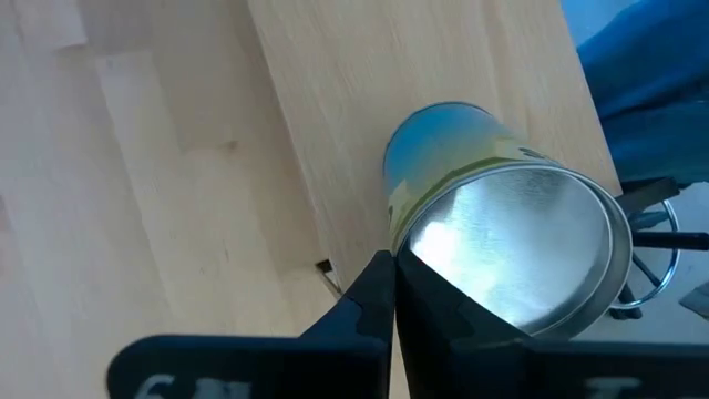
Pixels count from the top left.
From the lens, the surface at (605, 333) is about 1260mm away.
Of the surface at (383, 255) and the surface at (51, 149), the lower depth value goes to the surface at (383, 255).
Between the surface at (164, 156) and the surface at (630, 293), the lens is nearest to the surface at (164, 156).
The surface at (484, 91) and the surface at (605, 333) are 1416mm apart.
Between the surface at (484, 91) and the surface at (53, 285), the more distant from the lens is the surface at (53, 285).
